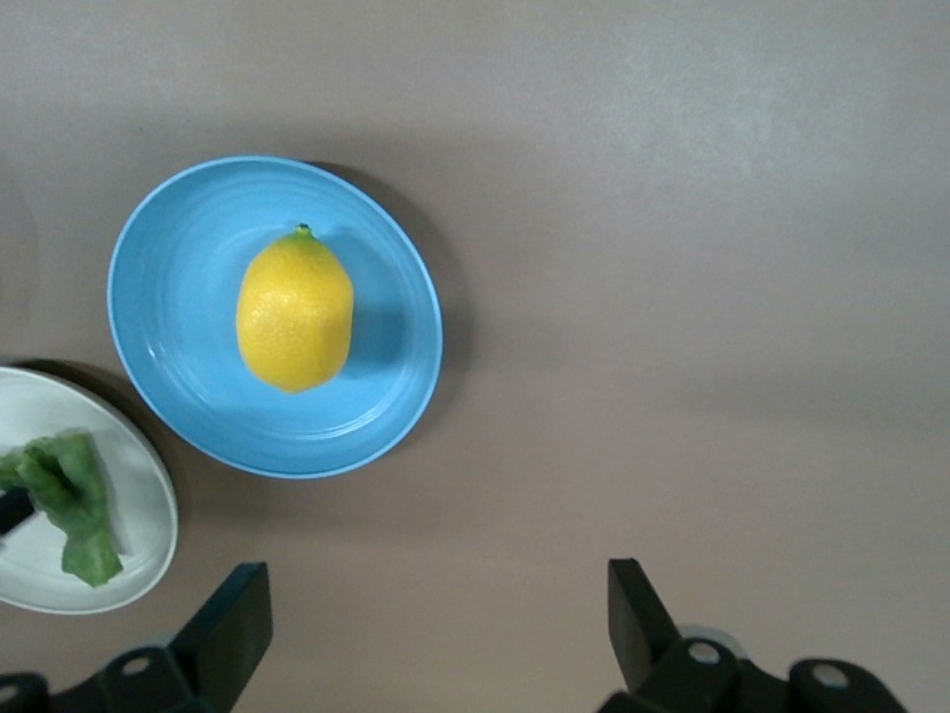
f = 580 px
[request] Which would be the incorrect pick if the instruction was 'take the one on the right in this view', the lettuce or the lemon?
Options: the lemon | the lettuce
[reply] the lettuce
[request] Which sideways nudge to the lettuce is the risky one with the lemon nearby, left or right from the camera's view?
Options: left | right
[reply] right
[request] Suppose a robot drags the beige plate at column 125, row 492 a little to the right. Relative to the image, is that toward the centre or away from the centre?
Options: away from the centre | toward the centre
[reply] toward the centre
